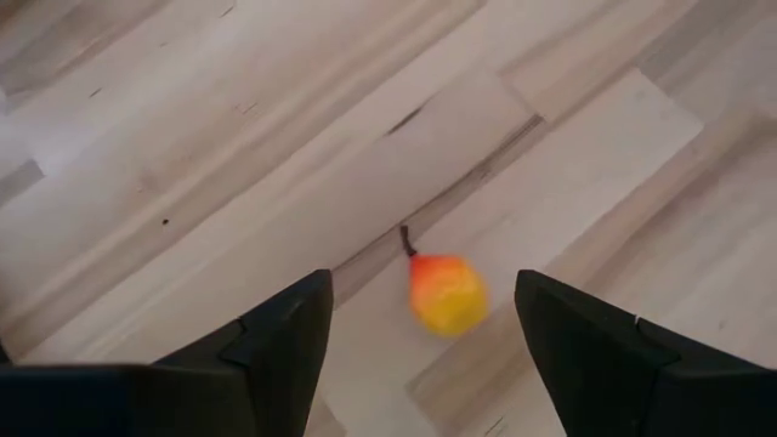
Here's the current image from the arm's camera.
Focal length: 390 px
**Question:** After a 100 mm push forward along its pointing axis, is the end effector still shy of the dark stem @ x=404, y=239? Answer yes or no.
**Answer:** no

